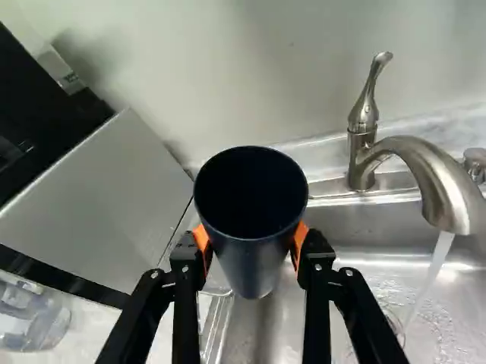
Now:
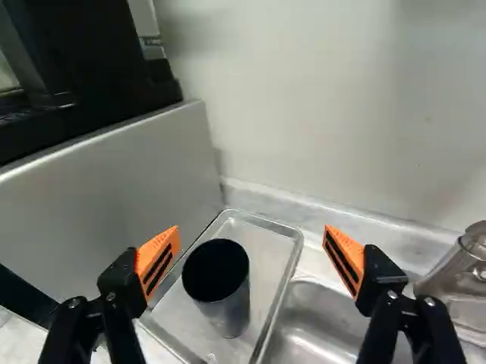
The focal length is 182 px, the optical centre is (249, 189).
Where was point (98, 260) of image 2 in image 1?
[99, 246]
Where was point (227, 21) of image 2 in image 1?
[118, 37]
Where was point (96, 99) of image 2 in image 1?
[46, 138]
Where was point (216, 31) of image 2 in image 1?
[115, 48]
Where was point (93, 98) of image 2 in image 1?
[43, 138]
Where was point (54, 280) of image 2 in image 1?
[72, 264]
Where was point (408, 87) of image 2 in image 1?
[266, 29]
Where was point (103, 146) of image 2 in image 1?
[64, 167]
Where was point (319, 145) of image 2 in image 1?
[236, 104]
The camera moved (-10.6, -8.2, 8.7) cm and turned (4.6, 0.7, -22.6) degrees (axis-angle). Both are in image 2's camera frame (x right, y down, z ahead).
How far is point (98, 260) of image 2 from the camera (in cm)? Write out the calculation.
Match in image 1: (99, 246)
Lens distortion: small
Corrected for the turn = (99, 246) rotated by (-4.6, -0.7, 22.6) degrees = (79, 198)
Shift in y = 198 - 260 = -62 px
Pixels from centre = 198 - 189 = 9 px
Depth = (focal length × move down - pixels from centre × move ahead) / shift = (182 × (-8.2) - 9 × 8.7) / (-62) = (-1492.4 - 78.3) / (-62) = -1570.7 / (-62) = 25.3 cm
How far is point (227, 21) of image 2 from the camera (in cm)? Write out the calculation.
Match in image 1: (118, 37)
Lens distortion: too large to triangulate
Depth by eye ≈ 32.5 cm
